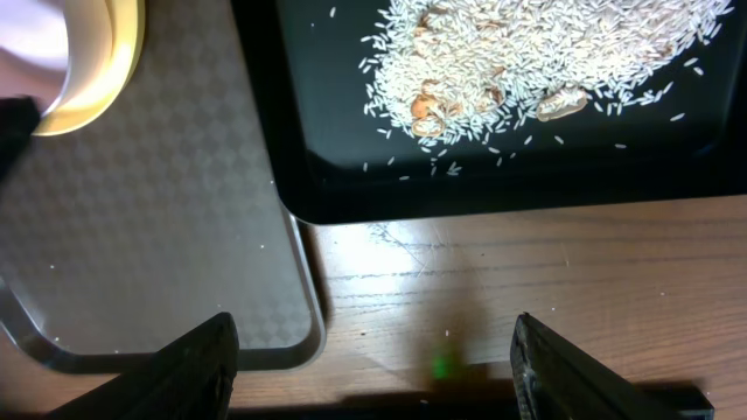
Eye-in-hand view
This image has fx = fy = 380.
Estimate the left/right move needed to align the gripper with the black tray at pixel (681,159).
[A] left 18.6 cm [B] right 18.6 cm
Answer: [B] right 18.6 cm
In the direction the gripper is pointing, how far off is the black tray at pixel (681,159)?
[A] 7.5 cm [B] 55.6 cm [C] 14.7 cm [D] 28.6 cm
Answer: [C] 14.7 cm
Quick one: in the hand's frame, is the black tray at pixel (681,159) up or down from the tool line, and how far, in cm?
Answer: up 0.4 cm
